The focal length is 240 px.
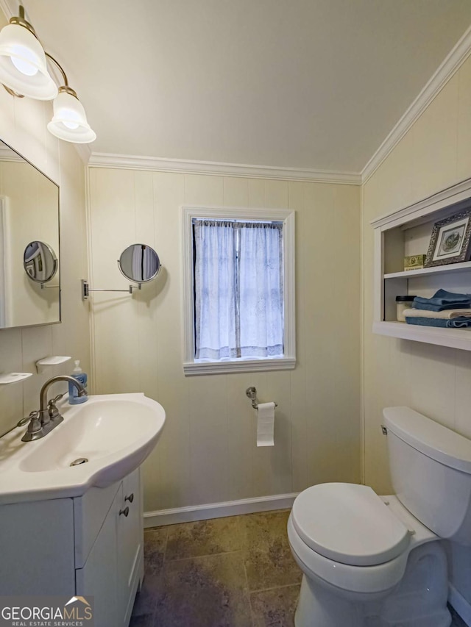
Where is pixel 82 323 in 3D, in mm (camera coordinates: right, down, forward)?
(-849, 57, 1315)

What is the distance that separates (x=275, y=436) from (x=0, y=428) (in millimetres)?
1382

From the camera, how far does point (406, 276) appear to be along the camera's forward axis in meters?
1.23

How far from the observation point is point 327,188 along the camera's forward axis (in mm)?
1585

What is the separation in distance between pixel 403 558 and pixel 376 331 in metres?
0.93

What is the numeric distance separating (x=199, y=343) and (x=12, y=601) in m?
1.13

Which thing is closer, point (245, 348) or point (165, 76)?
point (165, 76)

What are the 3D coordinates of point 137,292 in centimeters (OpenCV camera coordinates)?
(-59, -13, 143)

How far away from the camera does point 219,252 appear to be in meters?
1.52

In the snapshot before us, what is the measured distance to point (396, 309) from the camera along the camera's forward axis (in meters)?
1.33

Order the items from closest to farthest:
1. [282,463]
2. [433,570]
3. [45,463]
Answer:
[45,463], [433,570], [282,463]

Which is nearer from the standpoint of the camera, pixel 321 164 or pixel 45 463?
pixel 45 463

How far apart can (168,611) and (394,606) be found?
95 centimetres

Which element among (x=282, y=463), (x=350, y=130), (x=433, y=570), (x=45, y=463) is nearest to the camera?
(x=45, y=463)

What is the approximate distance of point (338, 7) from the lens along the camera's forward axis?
86 cm

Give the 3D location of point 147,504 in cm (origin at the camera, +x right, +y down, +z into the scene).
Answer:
(-54, 118, 147)

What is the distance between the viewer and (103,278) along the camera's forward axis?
4.60 ft

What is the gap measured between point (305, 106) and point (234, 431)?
1862 mm

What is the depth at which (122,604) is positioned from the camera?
0.85m

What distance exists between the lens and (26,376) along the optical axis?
739 mm

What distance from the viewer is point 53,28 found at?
0.87 metres

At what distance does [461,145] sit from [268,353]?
4.48 ft
